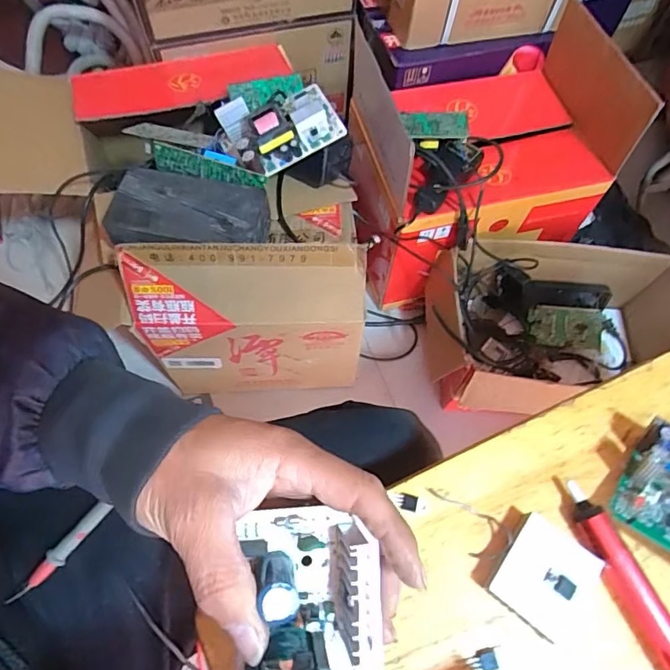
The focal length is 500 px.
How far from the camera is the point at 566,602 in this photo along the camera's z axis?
0.280 meters

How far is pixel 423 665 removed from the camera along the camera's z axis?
10.89 inches

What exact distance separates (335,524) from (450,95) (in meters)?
0.884

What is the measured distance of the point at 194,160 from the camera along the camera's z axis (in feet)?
2.117

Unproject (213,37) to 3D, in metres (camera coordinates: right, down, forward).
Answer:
(-0.219, -0.536, 0.897)

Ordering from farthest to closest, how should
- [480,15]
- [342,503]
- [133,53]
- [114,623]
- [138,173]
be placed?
[133,53] → [480,15] → [138,173] → [114,623] → [342,503]

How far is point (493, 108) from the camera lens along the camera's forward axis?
922 millimetres

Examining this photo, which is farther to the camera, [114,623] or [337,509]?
[114,623]

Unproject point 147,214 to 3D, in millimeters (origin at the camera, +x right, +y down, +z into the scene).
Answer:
(-238, -154, 634)

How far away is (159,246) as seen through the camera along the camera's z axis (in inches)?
23.84

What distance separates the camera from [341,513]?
24.6 cm

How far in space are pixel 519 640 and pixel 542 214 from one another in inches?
28.99

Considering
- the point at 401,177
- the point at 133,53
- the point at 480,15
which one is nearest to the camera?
the point at 401,177

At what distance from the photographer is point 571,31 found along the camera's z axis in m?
0.851

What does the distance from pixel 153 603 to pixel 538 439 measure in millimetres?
298

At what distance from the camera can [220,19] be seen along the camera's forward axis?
2.862 ft

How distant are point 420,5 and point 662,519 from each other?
33.62 inches

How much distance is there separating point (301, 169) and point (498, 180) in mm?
325

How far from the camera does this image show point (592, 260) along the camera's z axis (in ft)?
2.845

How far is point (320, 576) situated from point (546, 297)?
0.834 m

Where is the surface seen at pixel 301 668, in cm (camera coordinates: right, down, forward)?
(-1.4, 13.9, 20.6)

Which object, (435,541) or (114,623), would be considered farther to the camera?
(114,623)

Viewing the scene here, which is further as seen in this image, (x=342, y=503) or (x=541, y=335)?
(x=541, y=335)
